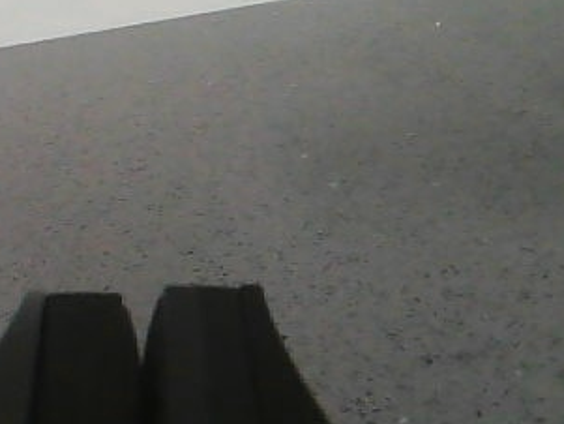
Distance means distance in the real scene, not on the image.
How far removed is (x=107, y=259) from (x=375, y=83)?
0.214 m

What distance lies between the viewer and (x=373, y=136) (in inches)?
18.18

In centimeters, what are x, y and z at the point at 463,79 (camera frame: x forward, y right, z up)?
(51.9, 9.7, 7.2)

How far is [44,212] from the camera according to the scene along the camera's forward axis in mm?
417

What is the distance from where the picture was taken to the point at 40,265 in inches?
14.84

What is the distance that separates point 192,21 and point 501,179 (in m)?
0.328

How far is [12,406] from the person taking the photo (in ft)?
0.290

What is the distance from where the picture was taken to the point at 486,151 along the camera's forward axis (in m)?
0.438

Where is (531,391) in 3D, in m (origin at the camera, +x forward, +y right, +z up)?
(0.294, 0.071, -0.051)

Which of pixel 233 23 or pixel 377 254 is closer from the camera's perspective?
pixel 377 254

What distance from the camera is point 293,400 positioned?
97 mm

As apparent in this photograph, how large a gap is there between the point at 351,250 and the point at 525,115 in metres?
0.149

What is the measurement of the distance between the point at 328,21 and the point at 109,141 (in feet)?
0.706

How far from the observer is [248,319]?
110mm

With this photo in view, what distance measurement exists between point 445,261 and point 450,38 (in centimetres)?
26.0

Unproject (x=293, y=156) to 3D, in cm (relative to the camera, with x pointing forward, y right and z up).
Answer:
(44.9, 0.5, 2.6)

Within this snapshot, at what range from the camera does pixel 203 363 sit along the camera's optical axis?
0.102m

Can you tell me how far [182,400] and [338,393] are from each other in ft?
0.679

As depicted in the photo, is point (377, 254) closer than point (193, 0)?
Yes

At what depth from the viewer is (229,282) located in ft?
1.160
